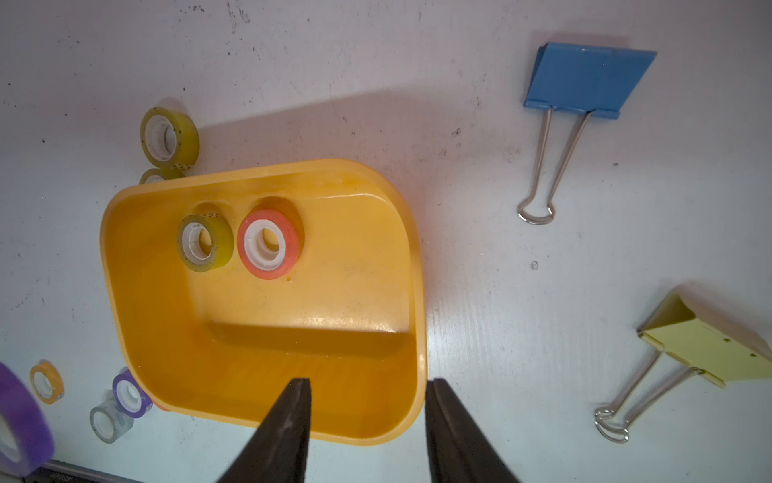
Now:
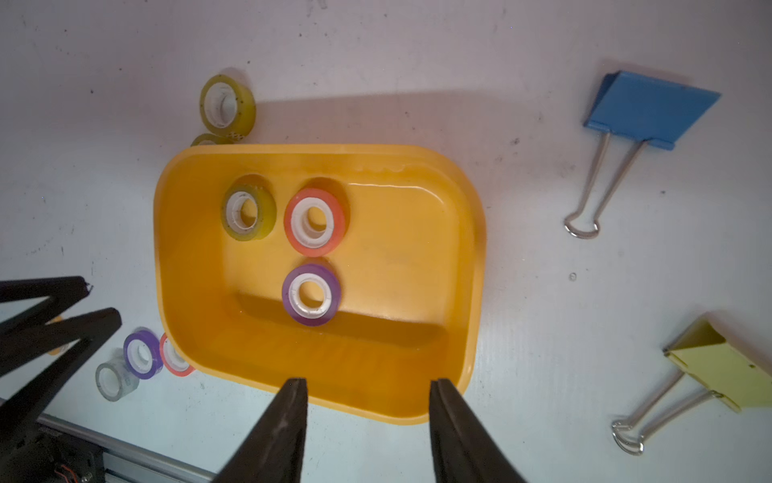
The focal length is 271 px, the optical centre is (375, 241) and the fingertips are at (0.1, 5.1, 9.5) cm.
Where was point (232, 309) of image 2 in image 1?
[205, 340]
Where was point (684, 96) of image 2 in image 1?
[618, 61]
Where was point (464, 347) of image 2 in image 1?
[416, 353]
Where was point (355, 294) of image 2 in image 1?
[321, 310]
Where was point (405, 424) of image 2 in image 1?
[376, 443]
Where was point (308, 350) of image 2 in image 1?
[282, 374]
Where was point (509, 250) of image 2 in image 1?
[466, 246]
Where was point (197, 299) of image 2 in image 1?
[165, 337]
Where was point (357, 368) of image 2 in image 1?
[330, 388]
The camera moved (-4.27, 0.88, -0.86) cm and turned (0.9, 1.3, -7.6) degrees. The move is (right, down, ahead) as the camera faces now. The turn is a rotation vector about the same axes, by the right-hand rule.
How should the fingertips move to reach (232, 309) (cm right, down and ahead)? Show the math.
In image 1: (205, 340)
Lens distortion: small
Without the rotation = (205, 340) rotated by (-0.9, -1.3, 7.6) degrees = (183, 322)
Shift in x = 183 − 232 = -49 px
Pixels from centre = 183 − 375 = -192 px
Depth = (focal length × move right − pixels from centre × move ahead) / shift = (271 × (-4.27) − (-192) × (-0.86)) / (-49) = (-1157.17 − 165.12) / (-49) = -1322.29 / (-49) = 27.0 cm
Right of the camera ≈ -14.4 cm
Down from the camera ≈ 6.4 cm
Offset = (right, down, depth) − fingertips = (-14.4, 6.4, 27.0) − (0.1, 5.1, 9.5) = (-14.5, 1.3, 17.5) cm
Between the fingers? no
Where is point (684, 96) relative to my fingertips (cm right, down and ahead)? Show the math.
In image 1: (618, 61)
Lens distortion: small
Without the rotation = (618, 61) rotated by (-0.9, -1.3, 7.6) degrees = (626, 103)
Shift in x = 626 − 684 = -58 px
Pixels from centre = 626 − 375 = 251 px
Depth = (focal length × move right − pixels from centre × move ahead) / shift = (271 × (-4.27) − 251 × (-0.86)) / (-58) = (-1157.17 − (-215.86)) / (-58) = -941.31 / (-58) = 16.2 cm
Right of the camera ≈ 18.6 cm
Down from the camera ≈ -8.1 cm
Offset = (right, down, depth) − fingertips = (18.6, -8.1, 16.2) − (0.1, 5.1, 9.5) = (18.5, -13.2, 6.7) cm
Between the fingers? no
